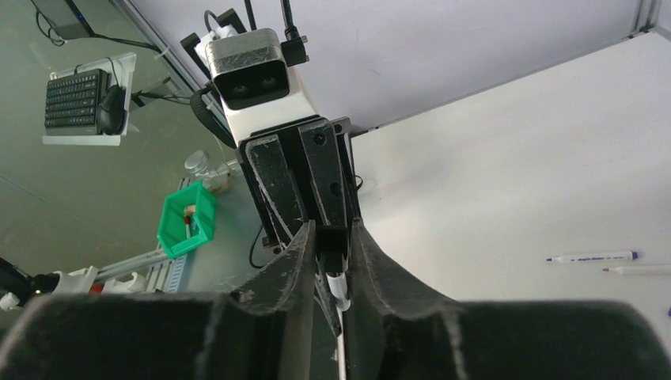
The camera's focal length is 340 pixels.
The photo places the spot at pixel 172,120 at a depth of 1058 millimetres.
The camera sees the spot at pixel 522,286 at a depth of 520 millimetres.
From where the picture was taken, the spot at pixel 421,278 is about 592 millimetres away.
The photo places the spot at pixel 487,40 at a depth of 800 millimetres.
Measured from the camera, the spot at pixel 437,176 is 716 millimetres away.
